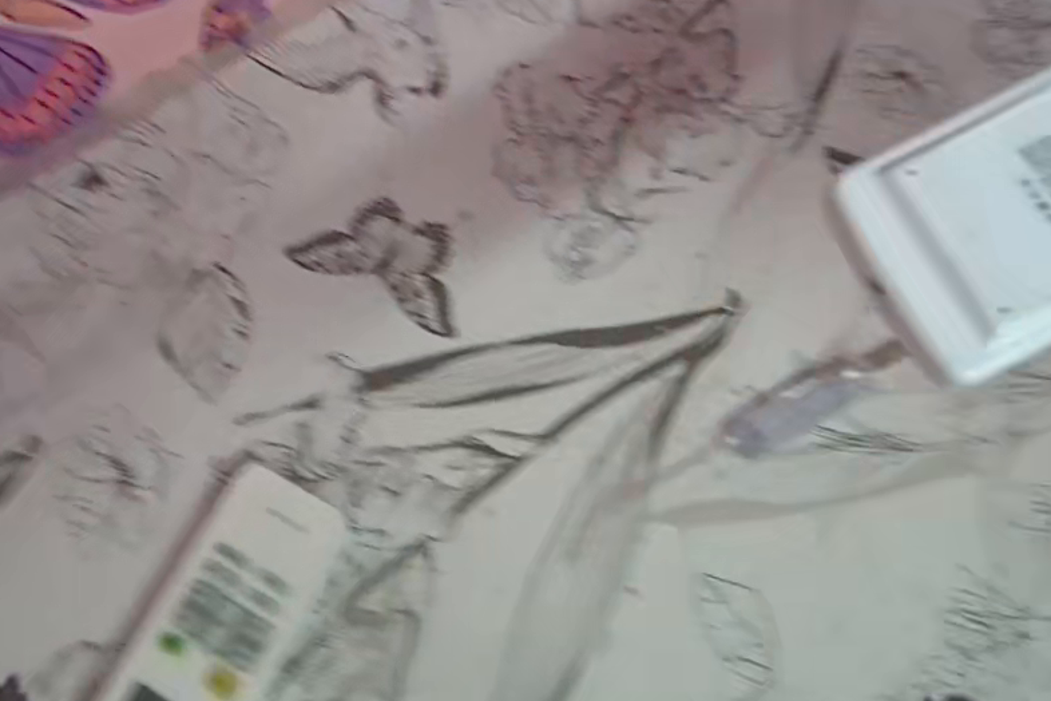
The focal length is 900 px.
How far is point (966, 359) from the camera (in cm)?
20.0
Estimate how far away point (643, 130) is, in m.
0.499
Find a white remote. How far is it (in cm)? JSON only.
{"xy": [217, 634], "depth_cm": 36.4}
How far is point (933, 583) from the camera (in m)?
0.385
